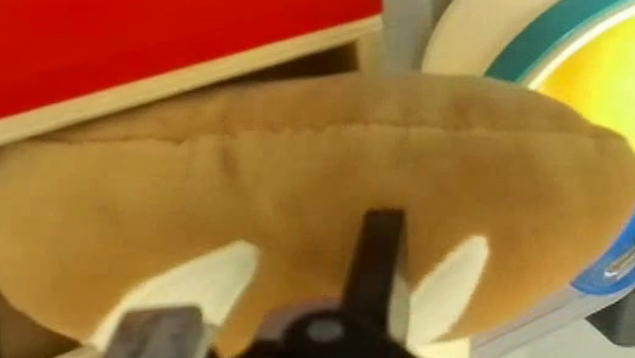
lens-to-plushy at [302, 177] distance: 16.8 centimeters
lens-to-teal-rimmed pot at [556, 3] distance: 29.6 centimeters
lens-to-surface at [593, 12] distance: 28.4 centimeters
lens-to-surface at [369, 153] distance: 16.5 centimeters
lens-to-surface at [518, 211] distance: 16.5 centimeters
lens-to-surface at [110, 294] distance: 18.2 centimeters
the surface at [551, 11] distance to camera: 29.3 centimeters
camera depth of the surface at [171, 239]: 17.5 centimeters
